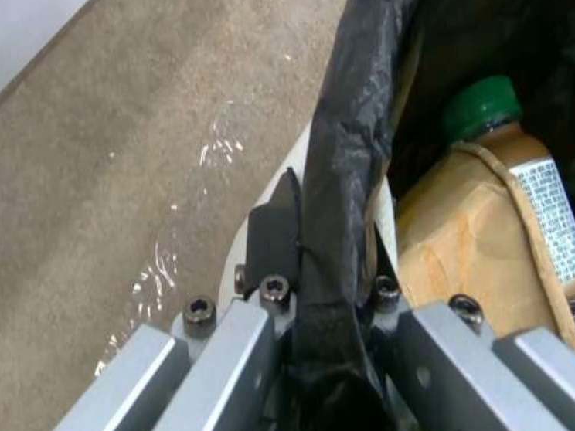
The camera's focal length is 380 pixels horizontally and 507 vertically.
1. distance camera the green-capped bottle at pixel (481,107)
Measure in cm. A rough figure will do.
That's 20cm.
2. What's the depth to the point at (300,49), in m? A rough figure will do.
About 0.56m.
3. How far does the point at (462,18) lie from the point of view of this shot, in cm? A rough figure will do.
It's roughly 17cm from the lens.
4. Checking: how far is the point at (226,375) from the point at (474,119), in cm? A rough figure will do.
Close to 18cm.
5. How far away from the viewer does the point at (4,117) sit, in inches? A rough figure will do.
Roughly 16in.
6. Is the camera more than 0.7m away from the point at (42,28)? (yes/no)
No
